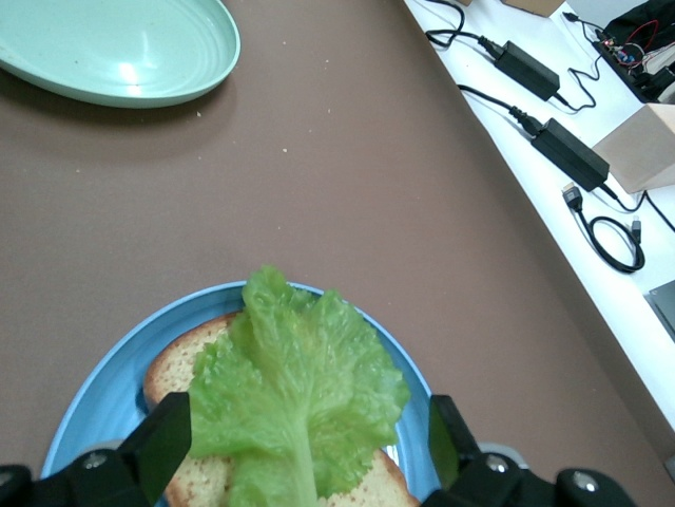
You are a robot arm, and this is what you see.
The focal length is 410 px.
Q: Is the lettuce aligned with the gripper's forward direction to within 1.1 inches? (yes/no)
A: yes
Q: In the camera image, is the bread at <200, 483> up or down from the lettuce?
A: down
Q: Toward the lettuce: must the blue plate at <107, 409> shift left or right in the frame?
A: right
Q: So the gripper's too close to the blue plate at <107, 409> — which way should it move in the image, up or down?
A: up
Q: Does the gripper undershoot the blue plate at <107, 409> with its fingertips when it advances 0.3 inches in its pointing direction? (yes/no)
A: yes
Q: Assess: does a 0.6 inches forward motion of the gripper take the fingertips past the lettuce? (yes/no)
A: no
